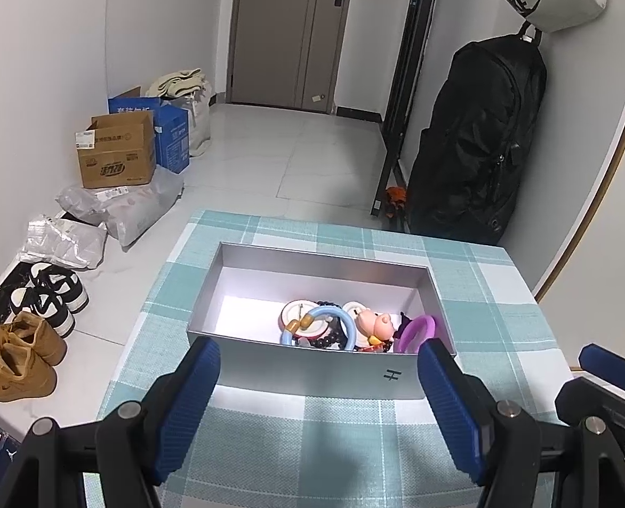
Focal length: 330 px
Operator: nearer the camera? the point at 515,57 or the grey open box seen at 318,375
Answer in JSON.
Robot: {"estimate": "grey open box seen at 318,375"}
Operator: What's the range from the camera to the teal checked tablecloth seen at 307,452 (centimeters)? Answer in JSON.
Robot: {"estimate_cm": 19.5}
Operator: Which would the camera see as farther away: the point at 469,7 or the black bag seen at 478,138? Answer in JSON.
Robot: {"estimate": "point at 469,7"}
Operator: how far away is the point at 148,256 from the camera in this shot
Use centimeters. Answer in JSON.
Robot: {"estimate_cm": 93.3}
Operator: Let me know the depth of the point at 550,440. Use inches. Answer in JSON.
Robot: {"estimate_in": 2.3}
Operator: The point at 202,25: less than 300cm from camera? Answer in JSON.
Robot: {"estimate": true}
